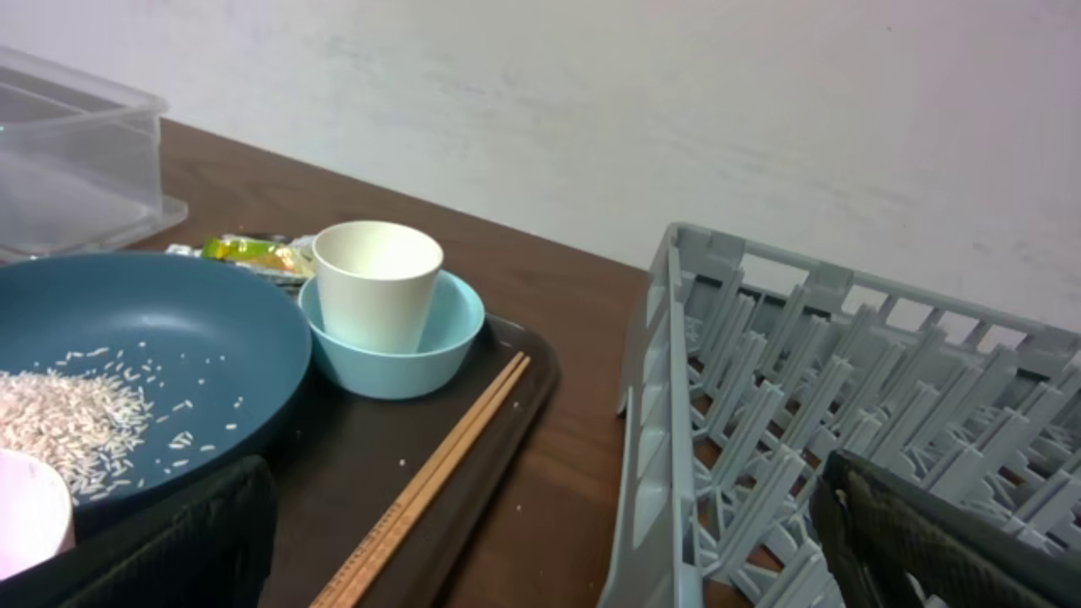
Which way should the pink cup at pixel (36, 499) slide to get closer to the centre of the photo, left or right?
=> right
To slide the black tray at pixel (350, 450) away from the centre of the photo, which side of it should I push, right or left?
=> right
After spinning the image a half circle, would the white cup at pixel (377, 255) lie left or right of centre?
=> right
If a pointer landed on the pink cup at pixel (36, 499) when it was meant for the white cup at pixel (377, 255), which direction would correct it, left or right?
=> right
